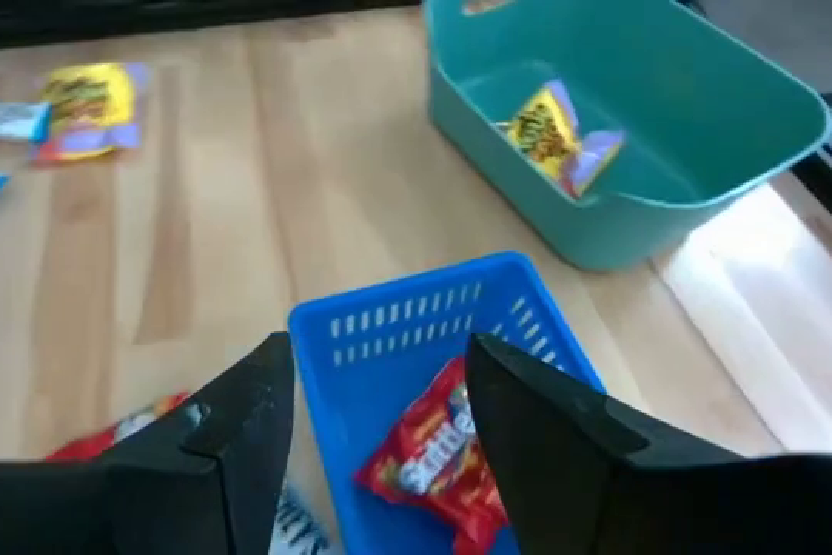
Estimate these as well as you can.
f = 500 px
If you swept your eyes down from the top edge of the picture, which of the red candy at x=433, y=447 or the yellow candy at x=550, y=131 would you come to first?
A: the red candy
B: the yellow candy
B
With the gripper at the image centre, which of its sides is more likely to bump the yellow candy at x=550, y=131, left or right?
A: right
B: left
A
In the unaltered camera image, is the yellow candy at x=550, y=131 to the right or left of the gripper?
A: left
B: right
B
